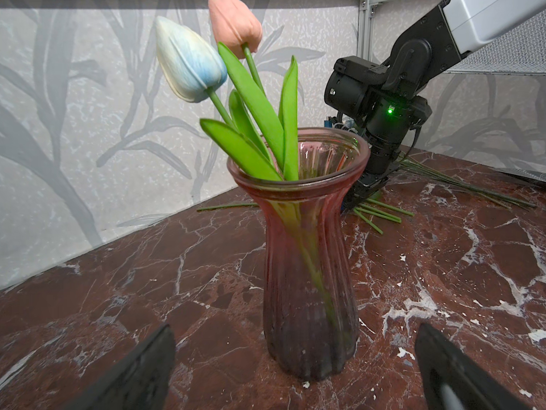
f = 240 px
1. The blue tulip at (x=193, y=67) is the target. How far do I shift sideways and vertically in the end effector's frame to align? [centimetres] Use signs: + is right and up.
(-5.8, +8.8)
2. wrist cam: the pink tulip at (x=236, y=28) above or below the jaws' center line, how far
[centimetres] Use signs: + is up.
+11.0
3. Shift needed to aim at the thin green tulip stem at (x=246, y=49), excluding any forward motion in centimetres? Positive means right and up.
(-3.5, +9.9)
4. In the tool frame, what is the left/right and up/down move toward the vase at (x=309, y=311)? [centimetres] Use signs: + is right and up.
(+1.2, -8.5)
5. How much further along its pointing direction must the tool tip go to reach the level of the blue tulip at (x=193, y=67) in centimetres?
9.4
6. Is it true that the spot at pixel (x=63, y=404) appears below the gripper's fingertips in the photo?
yes
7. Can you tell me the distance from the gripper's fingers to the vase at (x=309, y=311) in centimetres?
11.8
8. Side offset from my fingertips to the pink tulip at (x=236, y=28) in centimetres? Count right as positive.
-3.9
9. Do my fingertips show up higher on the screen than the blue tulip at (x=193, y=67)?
no
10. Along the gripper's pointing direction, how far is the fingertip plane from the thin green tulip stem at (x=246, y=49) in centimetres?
14.1
